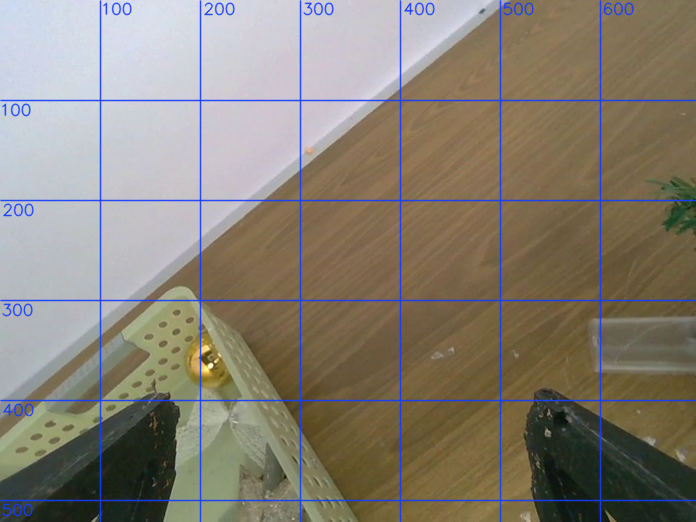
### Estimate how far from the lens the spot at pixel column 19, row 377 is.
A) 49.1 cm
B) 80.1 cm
A

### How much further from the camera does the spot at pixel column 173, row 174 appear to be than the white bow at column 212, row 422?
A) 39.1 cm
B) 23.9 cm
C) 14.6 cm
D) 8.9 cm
D

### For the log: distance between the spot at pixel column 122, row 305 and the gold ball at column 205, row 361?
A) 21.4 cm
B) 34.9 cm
A

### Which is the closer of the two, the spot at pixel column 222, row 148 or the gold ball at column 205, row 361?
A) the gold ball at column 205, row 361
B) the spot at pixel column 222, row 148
A

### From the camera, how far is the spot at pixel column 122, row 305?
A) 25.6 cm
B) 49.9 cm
B

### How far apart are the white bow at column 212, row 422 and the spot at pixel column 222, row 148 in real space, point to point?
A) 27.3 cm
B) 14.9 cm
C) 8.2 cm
A

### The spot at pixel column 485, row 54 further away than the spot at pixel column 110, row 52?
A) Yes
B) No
A

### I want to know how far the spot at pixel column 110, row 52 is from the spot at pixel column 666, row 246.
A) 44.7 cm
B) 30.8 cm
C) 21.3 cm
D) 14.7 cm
A

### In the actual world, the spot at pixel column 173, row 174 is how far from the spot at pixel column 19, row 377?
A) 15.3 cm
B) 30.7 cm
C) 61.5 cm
B

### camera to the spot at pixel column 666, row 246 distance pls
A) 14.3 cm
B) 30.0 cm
B

